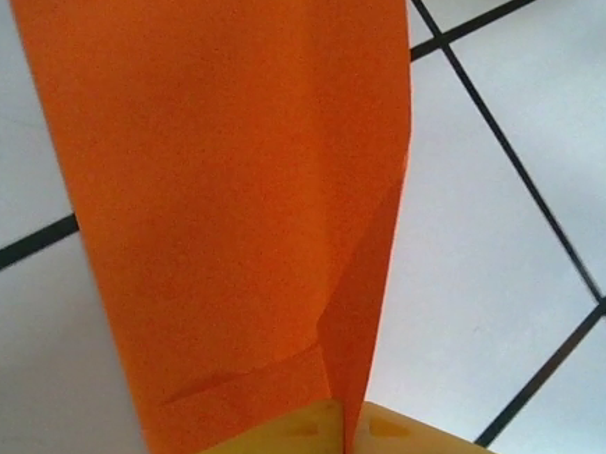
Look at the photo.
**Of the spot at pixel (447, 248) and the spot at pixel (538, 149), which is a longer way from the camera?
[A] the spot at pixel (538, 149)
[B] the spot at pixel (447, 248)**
[A] the spot at pixel (538, 149)

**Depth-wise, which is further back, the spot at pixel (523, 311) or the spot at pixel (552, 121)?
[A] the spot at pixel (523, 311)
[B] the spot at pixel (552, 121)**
[B] the spot at pixel (552, 121)

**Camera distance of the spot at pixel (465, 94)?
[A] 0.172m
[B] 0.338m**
[A] 0.172m

